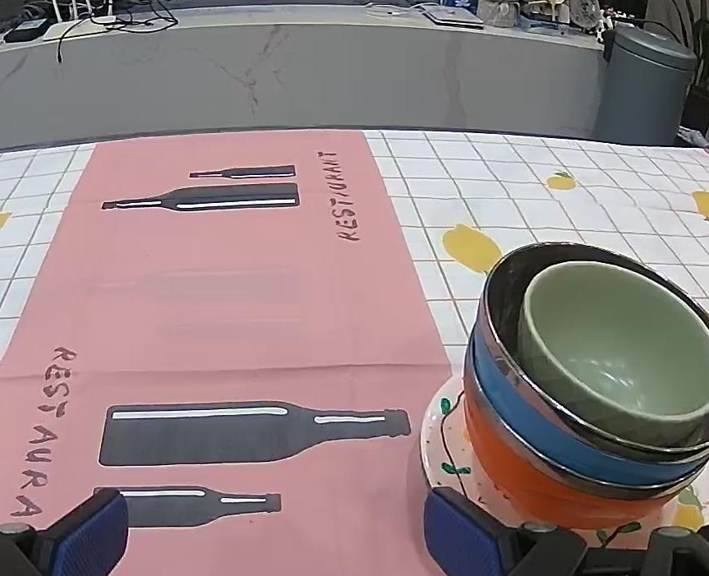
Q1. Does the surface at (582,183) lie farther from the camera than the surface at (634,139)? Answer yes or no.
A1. No

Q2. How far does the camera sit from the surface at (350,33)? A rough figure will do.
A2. The camera is separated from the surface at (350,33) by 154 centimeters.

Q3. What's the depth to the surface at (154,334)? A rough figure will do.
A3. The z-distance from the camera to the surface at (154,334) is 39 centimeters.

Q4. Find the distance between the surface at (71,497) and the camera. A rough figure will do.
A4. The surface at (71,497) sits 29 centimeters from the camera.

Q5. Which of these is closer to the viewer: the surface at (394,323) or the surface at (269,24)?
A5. For the surface at (394,323) versus the surface at (269,24), closer to the camera is the surface at (394,323).

